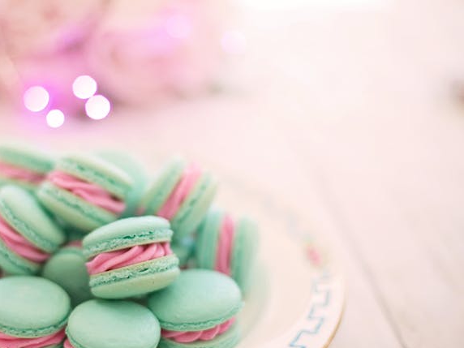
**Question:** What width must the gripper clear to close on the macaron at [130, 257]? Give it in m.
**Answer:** 0.040 m

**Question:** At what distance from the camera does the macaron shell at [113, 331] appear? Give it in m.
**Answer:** 0.433 m

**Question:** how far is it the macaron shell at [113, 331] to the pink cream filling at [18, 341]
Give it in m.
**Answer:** 0.045 m

